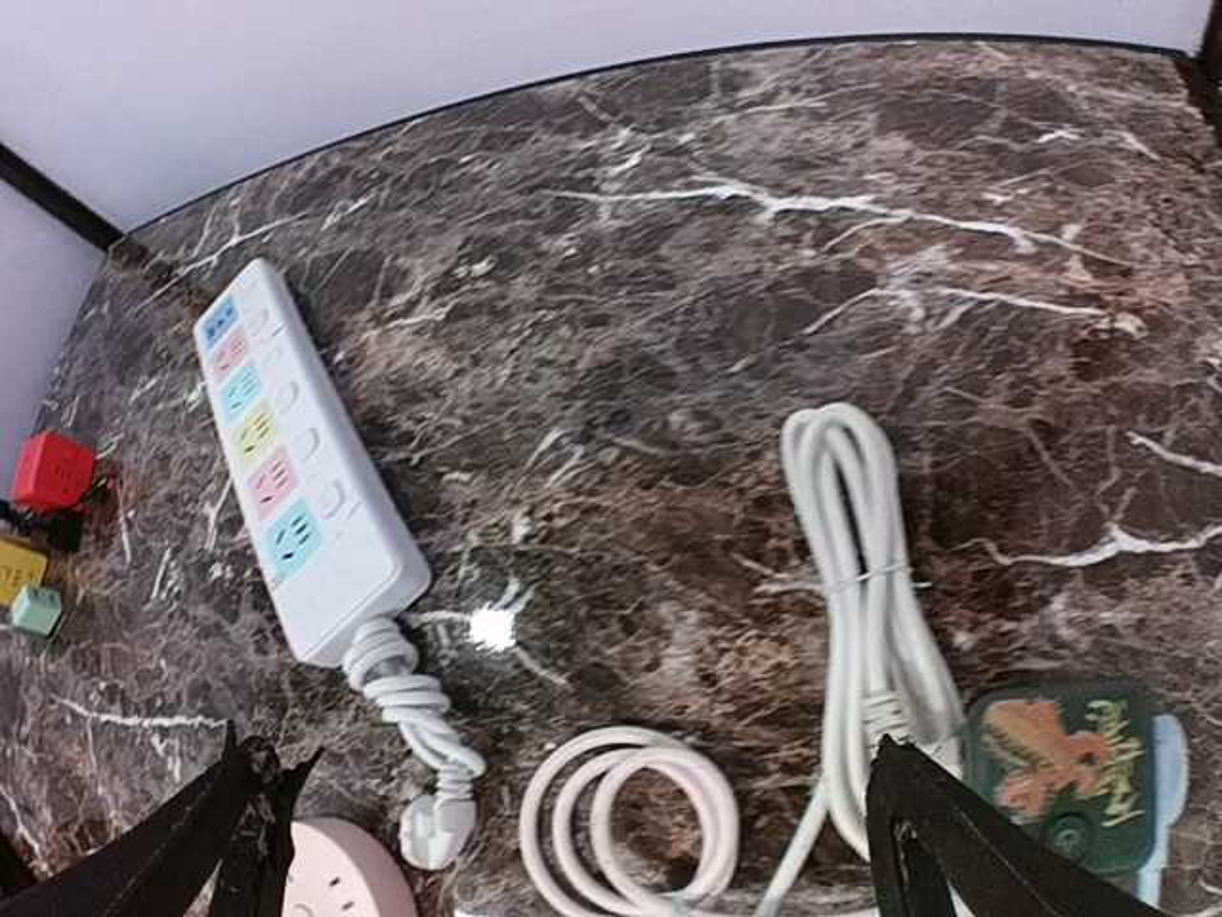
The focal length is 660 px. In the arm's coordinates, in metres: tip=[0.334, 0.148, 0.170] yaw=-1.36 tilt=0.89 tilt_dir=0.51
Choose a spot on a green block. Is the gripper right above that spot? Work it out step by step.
Green block: at (1070, 765)
Going straight down, the gripper lands at: (742, 744)
Gap right in the picture ~ 0.102 m
Gap up in the picture ~ -0.014 m
Picture right, in the arm's axes = (cos(yaw), sin(yaw)) = (cos(-1.36), sin(-1.36)) = (0.209, -0.978)
Picture up, in the arm's axes = (-sin(yaw), cos(yaw)) = (0.978, 0.209)
Move = gap right * picture right + gap up * picture up = 0.102 * (0.209, -0.978) + (-0.014) * (0.978, 0.209) = (0.008, -0.103) m
Goal = tip + move = (0.334, 0.148) + (0.008, -0.103) = (0.342, 0.045) m
Length of the move = sqrt(0.008**2 + (-0.103)**2) = 0.103 m
Lined up (within 0.02 m)? 0.103 >= 0.02, so no
